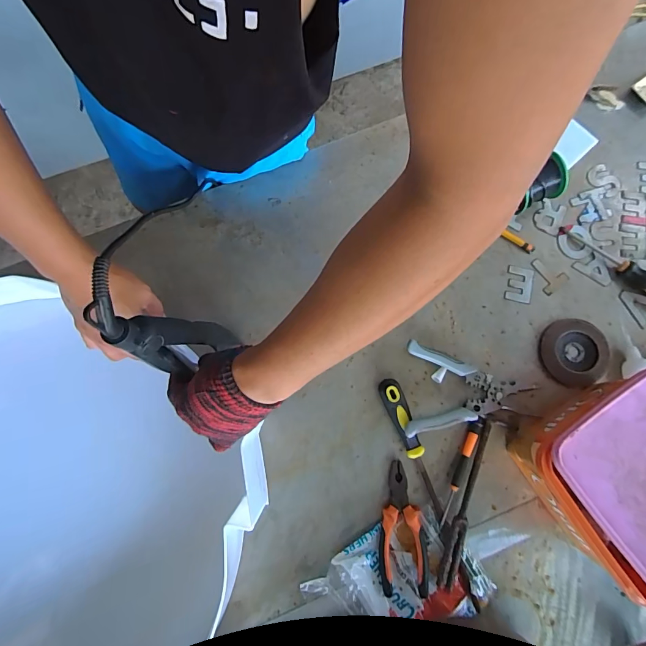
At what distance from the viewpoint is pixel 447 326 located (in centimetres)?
55.9

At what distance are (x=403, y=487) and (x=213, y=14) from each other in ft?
1.713

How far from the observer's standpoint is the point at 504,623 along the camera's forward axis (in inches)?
19.17

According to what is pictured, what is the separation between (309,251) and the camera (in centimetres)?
58.7

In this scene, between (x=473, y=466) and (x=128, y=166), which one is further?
(x=128, y=166)

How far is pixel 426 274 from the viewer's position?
0.252m

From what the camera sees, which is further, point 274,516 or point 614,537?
point 274,516

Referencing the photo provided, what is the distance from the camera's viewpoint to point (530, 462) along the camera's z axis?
1.547 ft

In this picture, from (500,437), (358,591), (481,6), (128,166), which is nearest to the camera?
(481,6)

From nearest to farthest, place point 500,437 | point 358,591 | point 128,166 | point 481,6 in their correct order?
point 481,6, point 358,591, point 500,437, point 128,166

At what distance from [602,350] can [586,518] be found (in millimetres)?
255

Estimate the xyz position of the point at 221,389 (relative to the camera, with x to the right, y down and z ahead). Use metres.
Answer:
(-0.098, 0.064, 0.369)

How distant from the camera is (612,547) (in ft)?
1.291

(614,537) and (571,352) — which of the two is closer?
(614,537)

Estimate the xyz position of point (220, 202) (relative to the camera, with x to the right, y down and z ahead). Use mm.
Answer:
(-158, -185, 590)

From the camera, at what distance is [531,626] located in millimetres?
495

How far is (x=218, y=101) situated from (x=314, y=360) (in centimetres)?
23.1

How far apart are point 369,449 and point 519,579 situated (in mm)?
254

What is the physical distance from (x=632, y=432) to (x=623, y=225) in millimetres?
348

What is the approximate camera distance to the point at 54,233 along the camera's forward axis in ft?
1.193

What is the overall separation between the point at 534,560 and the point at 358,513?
0.785 ft

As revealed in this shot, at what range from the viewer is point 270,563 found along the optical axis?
0.502 m

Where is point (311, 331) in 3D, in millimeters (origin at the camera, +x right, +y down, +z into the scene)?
(-10, 7, 308)
